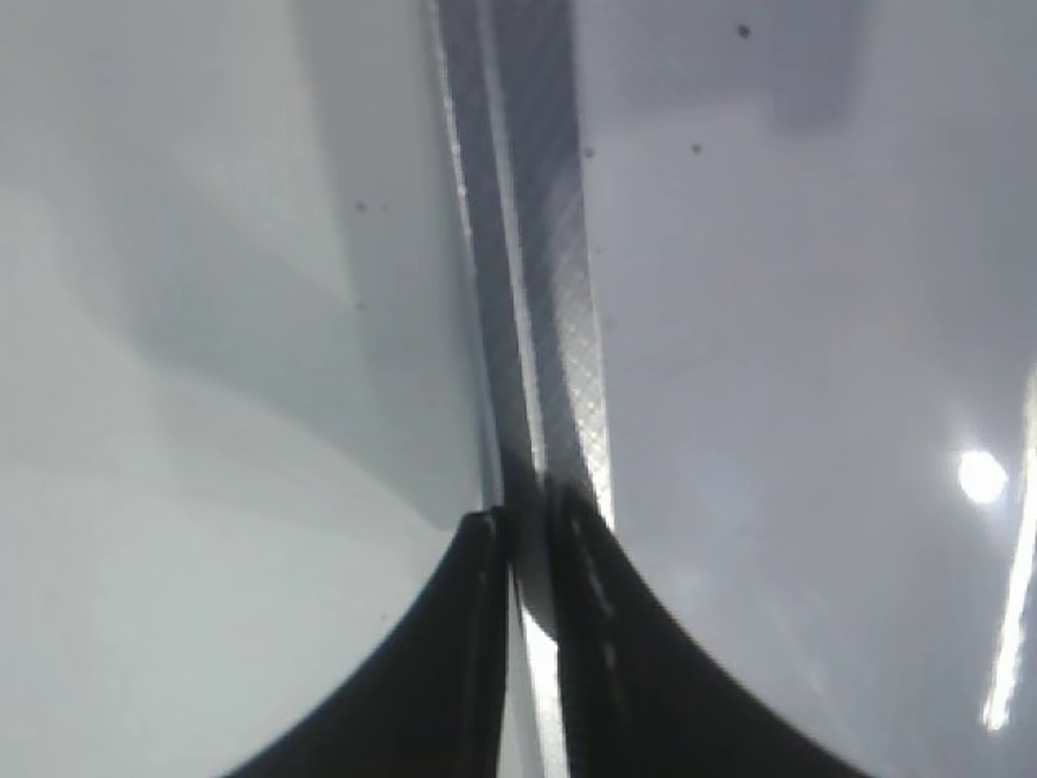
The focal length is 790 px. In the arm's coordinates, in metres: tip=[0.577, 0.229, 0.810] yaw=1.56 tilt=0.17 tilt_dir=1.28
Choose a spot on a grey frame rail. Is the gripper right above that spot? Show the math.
Grey frame rail: pixel (535, 243)
Where the gripper would land: (523, 535)
Error right in the image ≈ 0.002 m
Error up in the image ≈ 0.047 m
Image right, in the arm's axes = (cos(yaw), sin(yaw)) = (cos(1.56), sin(1.56)) = (0.011, 1.000)
Image up, in the arm's axes = (-sin(yaw), cos(yaw)) = (-1.000, 0.011)
Move = error right · image right + error up · image up = 0.002 · (0.011, 1.000) + 0.047 · (-1.000, 0.011) = (-0.047, 0.003) m
Target = tip + move = (0.577, 0.229) + (-0.047, 0.003) = (0.530, 0.232) m
Length of the move = √((-0.047)² + 0.003²) = 0.047 m
Lined up (within 0.02 m)? 0.047 ≥ 0.02, so no
